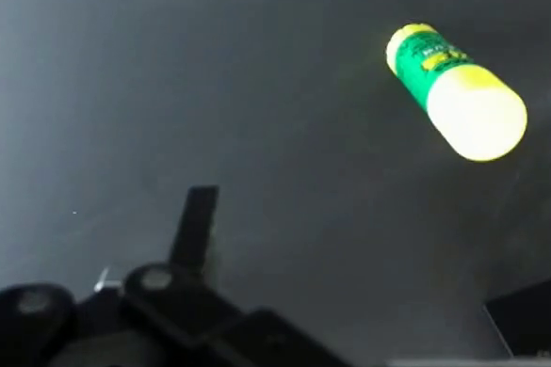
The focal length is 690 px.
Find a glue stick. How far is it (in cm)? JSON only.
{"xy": [472, 105], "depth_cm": 26.1}
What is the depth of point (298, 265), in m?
0.406
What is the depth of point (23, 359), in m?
0.094
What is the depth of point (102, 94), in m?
0.359
